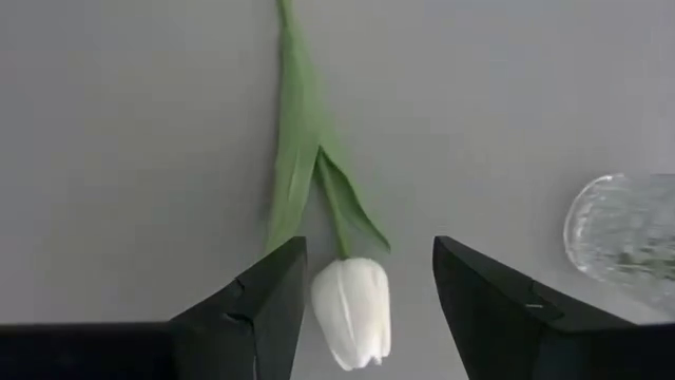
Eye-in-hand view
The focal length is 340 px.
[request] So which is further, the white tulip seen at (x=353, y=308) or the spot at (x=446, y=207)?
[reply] spot at (x=446, y=207)
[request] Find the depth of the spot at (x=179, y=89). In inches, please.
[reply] 5.4
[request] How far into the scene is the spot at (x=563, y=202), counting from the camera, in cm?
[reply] 18.5
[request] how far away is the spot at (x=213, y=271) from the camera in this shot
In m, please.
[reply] 0.149
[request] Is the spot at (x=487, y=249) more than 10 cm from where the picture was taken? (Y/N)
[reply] Y.
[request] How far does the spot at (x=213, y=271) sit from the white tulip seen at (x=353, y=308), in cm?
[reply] 6.3
